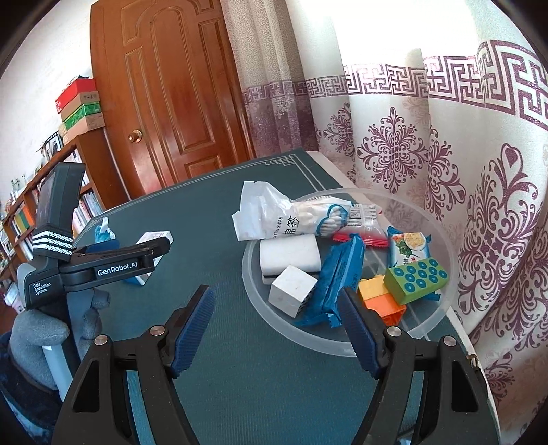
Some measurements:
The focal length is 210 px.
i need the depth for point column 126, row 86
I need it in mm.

683 mm.

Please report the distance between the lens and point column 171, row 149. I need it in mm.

934 mm.

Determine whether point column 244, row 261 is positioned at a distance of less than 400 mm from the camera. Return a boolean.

True

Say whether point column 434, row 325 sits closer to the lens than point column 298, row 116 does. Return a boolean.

True

